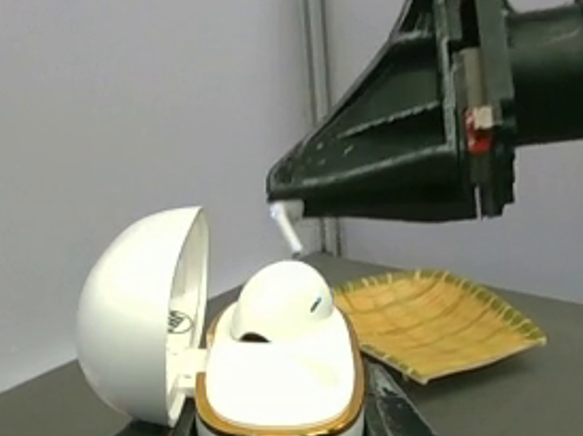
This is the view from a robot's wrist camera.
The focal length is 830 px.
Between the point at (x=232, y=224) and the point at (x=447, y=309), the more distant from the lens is the point at (x=232, y=224).
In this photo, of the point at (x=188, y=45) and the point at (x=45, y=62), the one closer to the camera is the point at (x=45, y=62).
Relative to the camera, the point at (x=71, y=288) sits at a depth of 32.8 inches.
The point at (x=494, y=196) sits 13.9 inches from the camera.
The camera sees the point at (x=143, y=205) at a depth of 35.1 inches.
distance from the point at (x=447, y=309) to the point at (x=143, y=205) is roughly 13.3 inches
